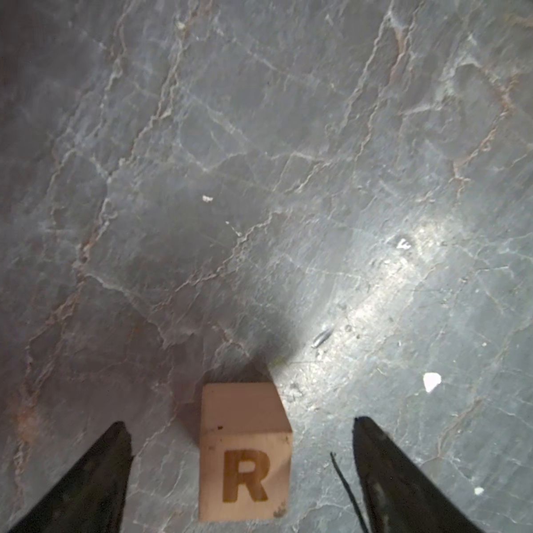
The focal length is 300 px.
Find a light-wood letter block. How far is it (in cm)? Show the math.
Position in the image: (246, 430)
Endpoints: (200, 451), (291, 452)
Size in pixels = √((291 - 200)² + (452 - 451)²) = 91 px
True size ≈ 3.0 cm
Distance from the camera = focal length × true size / size in pixels = 300 × 3.0 / 91 = 9.9 cm
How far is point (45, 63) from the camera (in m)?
0.098
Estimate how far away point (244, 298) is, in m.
0.118
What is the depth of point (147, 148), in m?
0.106
